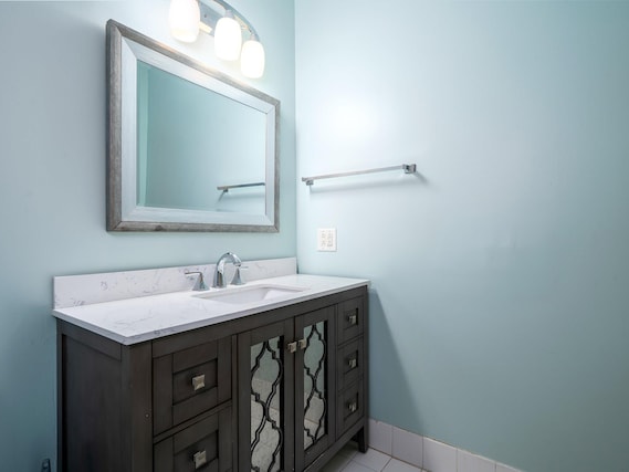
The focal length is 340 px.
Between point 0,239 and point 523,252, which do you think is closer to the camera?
point 0,239

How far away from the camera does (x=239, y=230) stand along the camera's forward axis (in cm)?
156

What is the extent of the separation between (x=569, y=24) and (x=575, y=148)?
0.43 m

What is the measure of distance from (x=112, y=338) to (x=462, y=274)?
48.9 inches

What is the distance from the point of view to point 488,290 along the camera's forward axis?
1.34 metres

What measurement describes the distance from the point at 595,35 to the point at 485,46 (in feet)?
1.12

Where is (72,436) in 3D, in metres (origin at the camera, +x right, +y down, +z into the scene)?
(-0.68, 0.57, 0.95)

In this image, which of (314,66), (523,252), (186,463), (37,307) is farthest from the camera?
(314,66)

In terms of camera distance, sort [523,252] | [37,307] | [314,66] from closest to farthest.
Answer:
1. [37,307]
2. [523,252]
3. [314,66]

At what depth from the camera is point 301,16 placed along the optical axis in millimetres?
1892

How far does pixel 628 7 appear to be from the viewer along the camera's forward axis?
110cm

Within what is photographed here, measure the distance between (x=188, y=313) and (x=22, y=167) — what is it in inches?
25.1

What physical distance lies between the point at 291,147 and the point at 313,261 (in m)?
0.64

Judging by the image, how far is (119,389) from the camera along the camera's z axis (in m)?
0.77

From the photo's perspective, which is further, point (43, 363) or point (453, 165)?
point (453, 165)

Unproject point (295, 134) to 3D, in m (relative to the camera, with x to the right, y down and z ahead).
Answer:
(-0.11, -0.57, 1.90)

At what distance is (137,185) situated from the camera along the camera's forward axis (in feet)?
3.94

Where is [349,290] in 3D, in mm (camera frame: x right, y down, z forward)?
(155, 237, 1484)

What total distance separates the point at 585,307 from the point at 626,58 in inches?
32.6

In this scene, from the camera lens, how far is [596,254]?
1148mm

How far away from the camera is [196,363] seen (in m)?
0.86

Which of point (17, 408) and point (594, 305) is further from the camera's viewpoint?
point (594, 305)

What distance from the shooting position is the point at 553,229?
3.98ft
